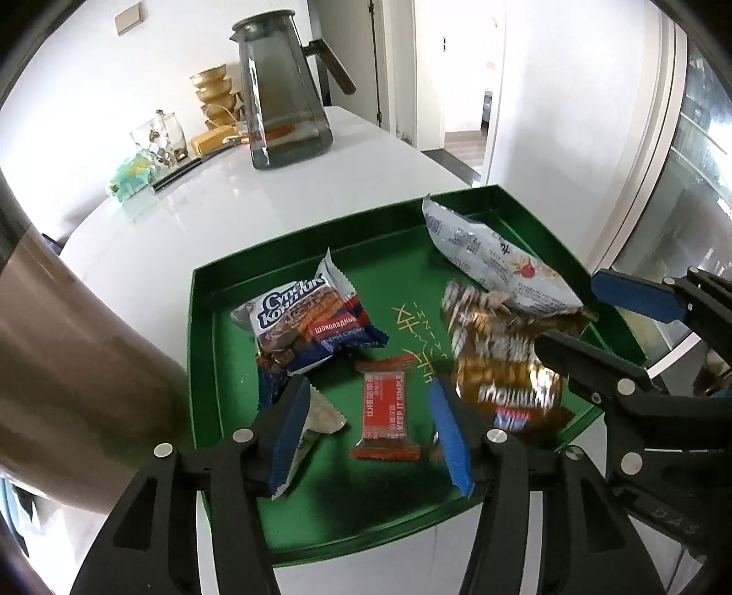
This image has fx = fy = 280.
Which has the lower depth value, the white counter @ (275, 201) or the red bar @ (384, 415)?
red bar
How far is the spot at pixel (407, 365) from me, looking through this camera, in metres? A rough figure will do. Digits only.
0.18
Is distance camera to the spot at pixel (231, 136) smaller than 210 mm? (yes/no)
No.
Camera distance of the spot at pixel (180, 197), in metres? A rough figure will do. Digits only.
0.40
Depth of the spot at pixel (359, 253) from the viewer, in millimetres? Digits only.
249
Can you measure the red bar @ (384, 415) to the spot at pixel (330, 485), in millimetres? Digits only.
54
